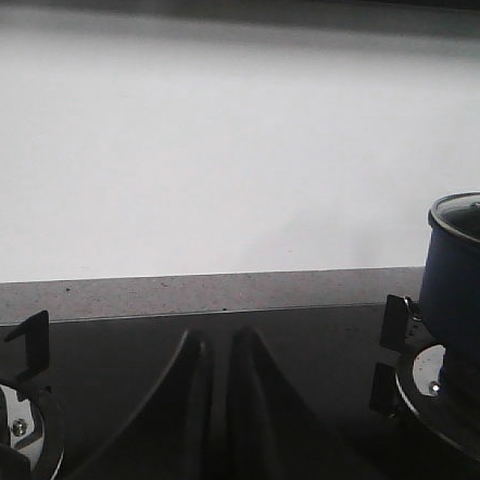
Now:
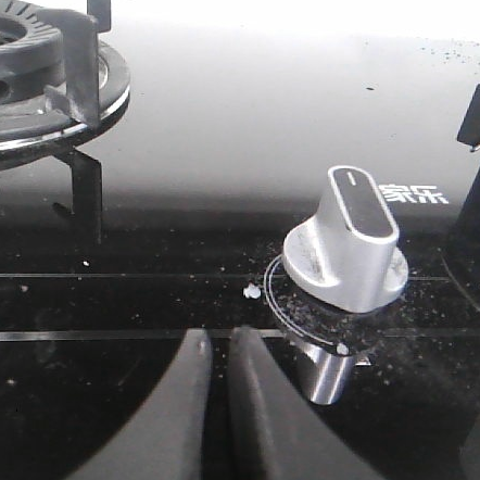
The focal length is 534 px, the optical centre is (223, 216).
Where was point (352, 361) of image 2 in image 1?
out of view
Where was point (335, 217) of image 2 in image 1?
out of view
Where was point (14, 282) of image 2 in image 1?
out of view
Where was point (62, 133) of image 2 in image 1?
out of view
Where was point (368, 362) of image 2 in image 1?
out of view
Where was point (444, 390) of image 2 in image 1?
out of view
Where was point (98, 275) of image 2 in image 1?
out of view
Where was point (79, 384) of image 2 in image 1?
out of view
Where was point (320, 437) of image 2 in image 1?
on the gripper
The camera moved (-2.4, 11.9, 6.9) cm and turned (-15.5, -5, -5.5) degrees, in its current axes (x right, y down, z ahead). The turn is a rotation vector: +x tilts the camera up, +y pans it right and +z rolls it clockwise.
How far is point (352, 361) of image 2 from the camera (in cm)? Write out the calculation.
Match in image 1: out of view, so can't triangulate
Depth: about 16.7 cm
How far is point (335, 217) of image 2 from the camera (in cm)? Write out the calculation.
Match in image 1: out of view, so can't triangulate
Depth: about 17.2 cm
